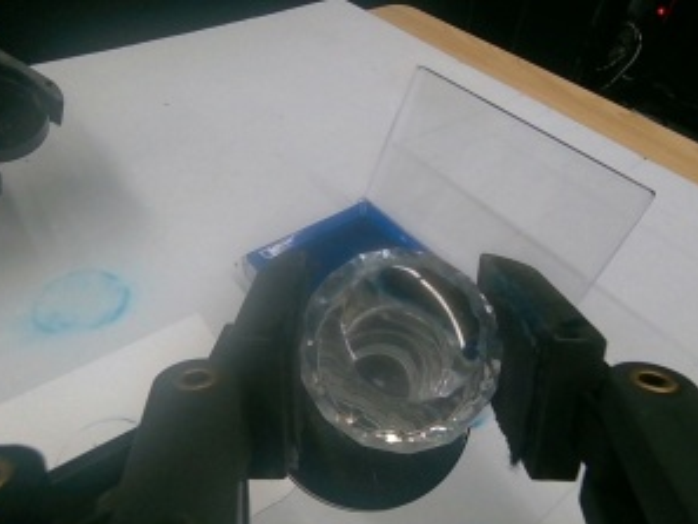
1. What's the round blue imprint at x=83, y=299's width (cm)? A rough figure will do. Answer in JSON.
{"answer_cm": 5}
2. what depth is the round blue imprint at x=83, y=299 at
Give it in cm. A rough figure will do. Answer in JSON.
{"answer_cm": 27}
